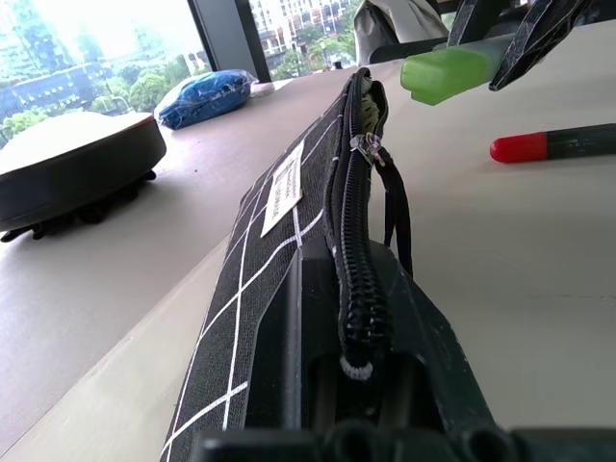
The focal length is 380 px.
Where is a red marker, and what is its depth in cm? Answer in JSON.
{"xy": [584, 141], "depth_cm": 22.7}
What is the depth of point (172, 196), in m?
0.375
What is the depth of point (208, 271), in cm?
24.5
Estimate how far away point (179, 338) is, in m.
0.200
